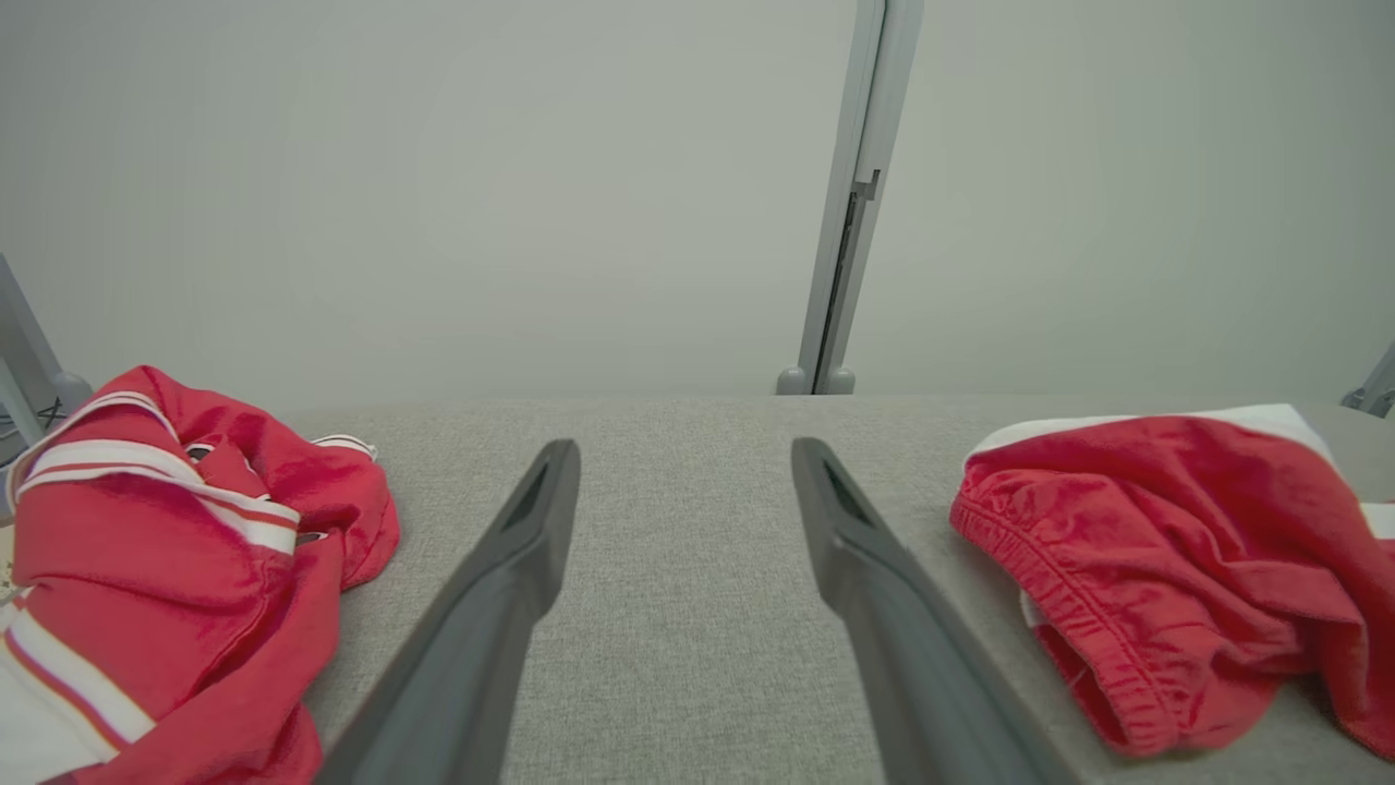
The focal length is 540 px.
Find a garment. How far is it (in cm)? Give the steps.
Location: (1193, 548)
Edge pixels: (1173, 415), (1173, 747)
Size in the image = 747 - 415 = 332 px
Real size ≈ 12.1 cm
Depth = focal length · real size / size in the image = 540 · 12.1 / 332 = 19.7 cm
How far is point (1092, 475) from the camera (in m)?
0.220
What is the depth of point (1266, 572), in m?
0.186
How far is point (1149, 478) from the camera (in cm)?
21.0
